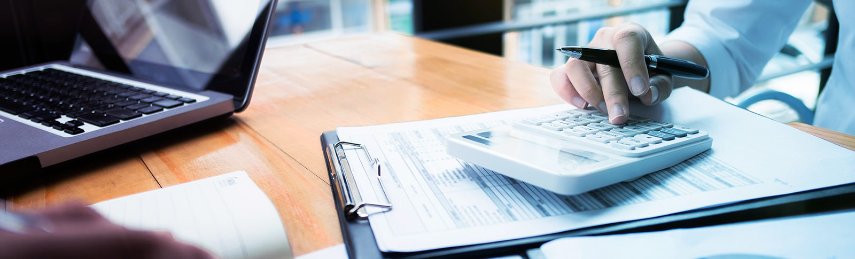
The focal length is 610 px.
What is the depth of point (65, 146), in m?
0.503
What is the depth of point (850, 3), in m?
0.784
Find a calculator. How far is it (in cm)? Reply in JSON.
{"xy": [577, 149], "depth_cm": 45.3}
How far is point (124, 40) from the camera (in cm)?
83.5
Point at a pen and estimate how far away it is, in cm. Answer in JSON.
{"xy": [651, 62], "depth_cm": 58.3}
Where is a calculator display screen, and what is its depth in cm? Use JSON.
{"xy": [538, 149], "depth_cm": 44.8}
